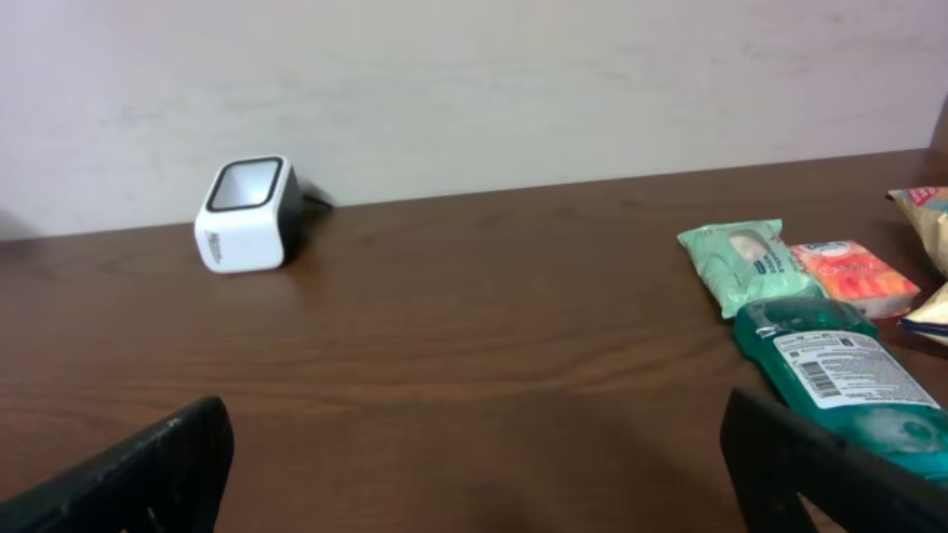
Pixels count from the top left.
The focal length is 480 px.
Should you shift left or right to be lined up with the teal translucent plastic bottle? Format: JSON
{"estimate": "right"}
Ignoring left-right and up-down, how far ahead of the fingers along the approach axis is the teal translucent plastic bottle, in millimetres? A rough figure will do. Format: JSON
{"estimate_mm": 144}
